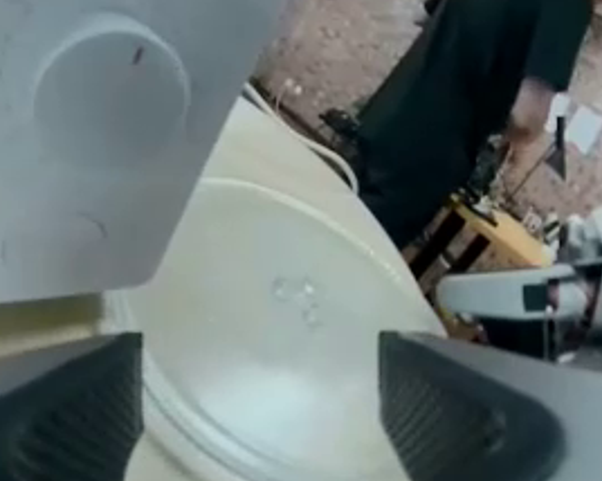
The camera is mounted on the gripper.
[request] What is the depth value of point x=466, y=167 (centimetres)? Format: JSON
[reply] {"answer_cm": 76.4}
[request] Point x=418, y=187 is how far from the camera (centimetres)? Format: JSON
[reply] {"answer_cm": 77.8}
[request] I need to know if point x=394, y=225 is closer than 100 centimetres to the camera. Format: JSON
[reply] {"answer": true}
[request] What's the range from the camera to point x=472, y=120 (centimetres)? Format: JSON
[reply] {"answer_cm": 70.6}
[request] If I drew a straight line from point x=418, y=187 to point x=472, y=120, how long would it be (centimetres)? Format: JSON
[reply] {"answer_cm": 19.8}
